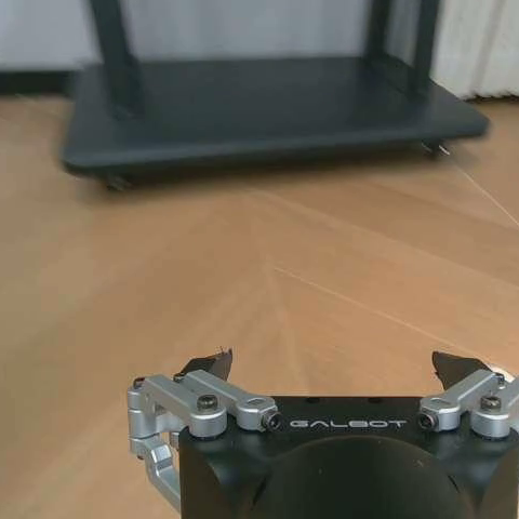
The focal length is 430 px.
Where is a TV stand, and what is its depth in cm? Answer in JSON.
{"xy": [265, 114], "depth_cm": 70.8}
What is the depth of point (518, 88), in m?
1.035
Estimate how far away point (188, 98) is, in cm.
73.1
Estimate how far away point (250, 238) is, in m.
0.588
